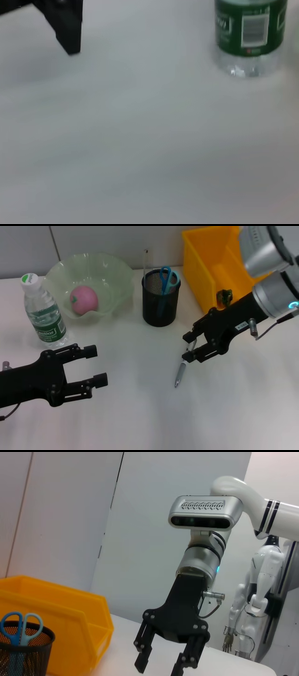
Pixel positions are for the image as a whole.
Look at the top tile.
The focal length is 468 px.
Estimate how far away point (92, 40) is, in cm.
50.4
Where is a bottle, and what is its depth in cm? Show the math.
Location: (253, 10)
Opposite edges: (214, 5), (286, 5)
Apparent size = 286 - 214 = 72 px
Real size ~ 5.6 cm
Depth = focal length * real size / apparent size = 468 * 5.6 / 72 = 36.4 cm
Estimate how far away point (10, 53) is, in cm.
51.0
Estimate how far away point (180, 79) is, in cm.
44.0
